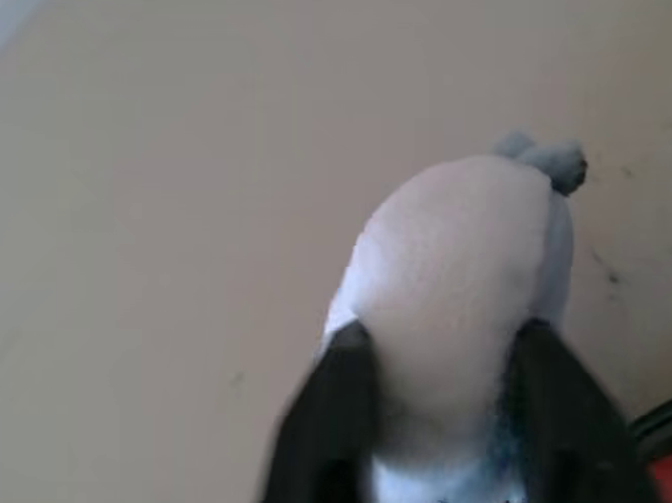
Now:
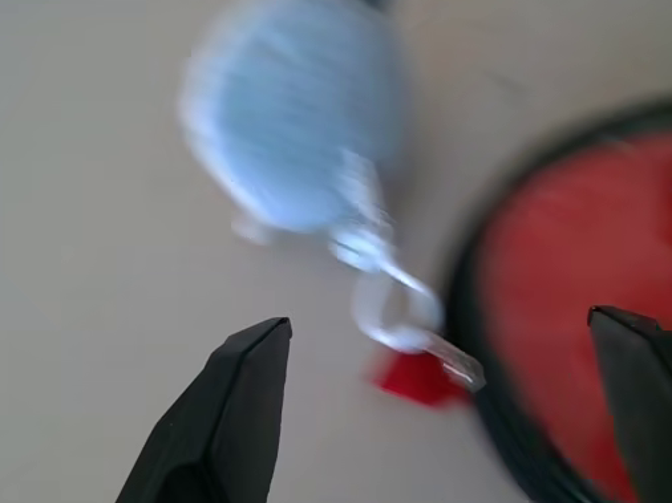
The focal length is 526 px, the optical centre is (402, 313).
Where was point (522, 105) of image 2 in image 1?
[618, 316]
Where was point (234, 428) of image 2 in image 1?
on the gripper
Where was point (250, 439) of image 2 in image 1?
on the gripper
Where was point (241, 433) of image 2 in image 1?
on the gripper
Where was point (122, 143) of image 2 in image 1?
[191, 348]
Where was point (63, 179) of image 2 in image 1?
[139, 390]
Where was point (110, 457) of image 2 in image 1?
out of view
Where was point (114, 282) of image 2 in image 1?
out of view
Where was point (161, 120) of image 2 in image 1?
[227, 318]
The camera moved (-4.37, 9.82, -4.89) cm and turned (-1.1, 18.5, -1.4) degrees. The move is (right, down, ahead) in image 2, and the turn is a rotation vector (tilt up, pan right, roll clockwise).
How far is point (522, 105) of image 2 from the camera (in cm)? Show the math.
Same point in image 1: (618, 316)
Lens distortion: small
Corrected for the turn = (618, 316) rotated by (1.1, -18.5, 1.4) degrees = (437, 309)
Parallax in y = 309 - 105 = 204 px
Pixels from centre = 309 - 313 = -4 px
Depth = (focal length * move down - pixels from centre * move ahead) / parallax = (526 * 9.82 - (-4) * (-4.89)) / 204 = (5165.32 - 19.56) / 204 = 5145.76 / 204 = 25.2 cm
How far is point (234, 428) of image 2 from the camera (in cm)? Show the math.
Same point in image 1: it moves with the camera, so can't triangulate
Estimated depth: about 8.7 cm
